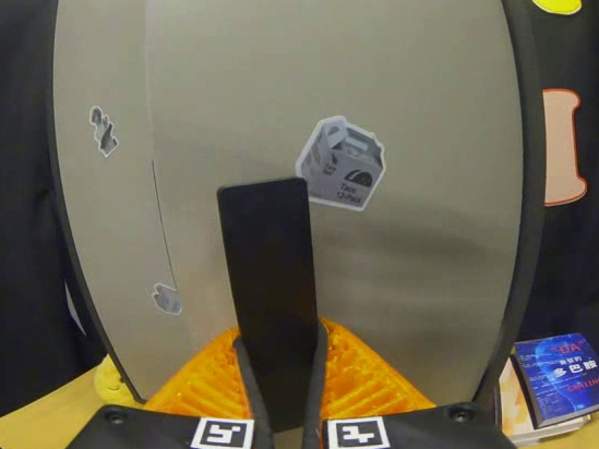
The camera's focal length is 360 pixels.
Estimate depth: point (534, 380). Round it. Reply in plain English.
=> I'd estimate 52 cm.
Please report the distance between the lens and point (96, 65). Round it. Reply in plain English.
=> Roughly 30 cm from the viewpoint.
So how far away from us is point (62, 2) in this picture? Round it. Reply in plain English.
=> 29 cm or so.
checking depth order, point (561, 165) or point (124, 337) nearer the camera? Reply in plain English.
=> Point (124, 337) is closer to the camera.
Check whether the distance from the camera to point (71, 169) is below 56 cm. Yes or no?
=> Yes.
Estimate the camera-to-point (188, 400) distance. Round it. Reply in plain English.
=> It's about 9 cm away.
